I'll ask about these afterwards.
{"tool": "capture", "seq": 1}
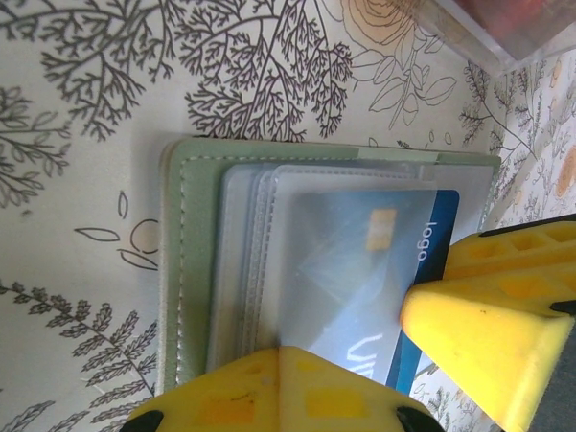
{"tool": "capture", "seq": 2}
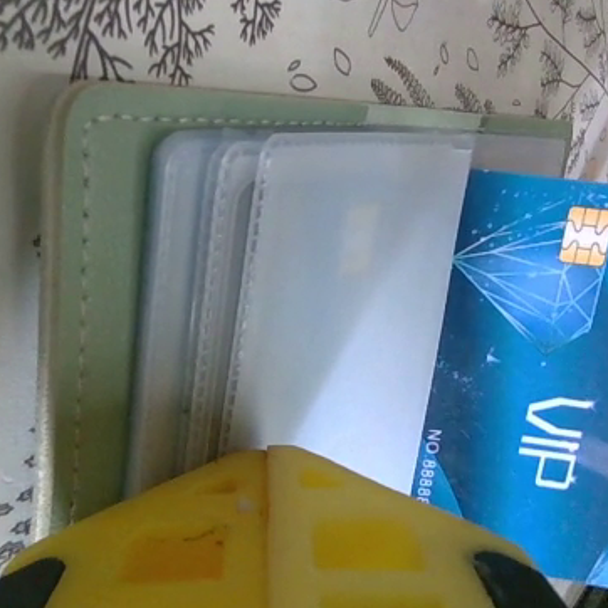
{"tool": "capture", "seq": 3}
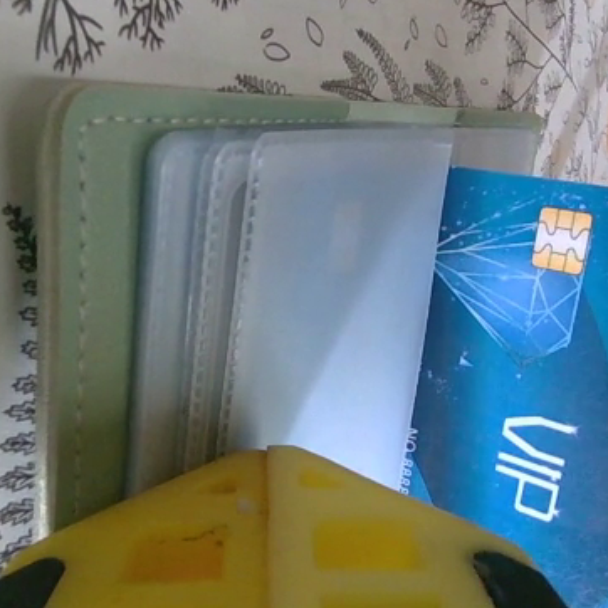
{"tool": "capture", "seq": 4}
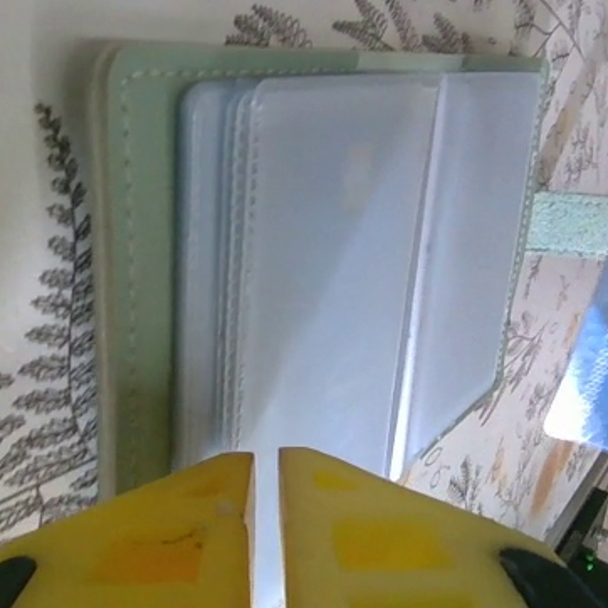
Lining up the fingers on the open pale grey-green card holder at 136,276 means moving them 0.6 inches to the left and 1.3 inches up.
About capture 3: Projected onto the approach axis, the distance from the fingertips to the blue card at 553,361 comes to 1.1 inches.
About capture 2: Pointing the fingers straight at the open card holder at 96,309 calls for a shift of 0.8 inches to the left and 1.2 inches up.
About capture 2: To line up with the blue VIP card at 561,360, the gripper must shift right.
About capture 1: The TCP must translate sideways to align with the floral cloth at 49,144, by 1.5 inches to the left.
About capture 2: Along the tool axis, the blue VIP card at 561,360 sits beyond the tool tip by 1.4 inches.
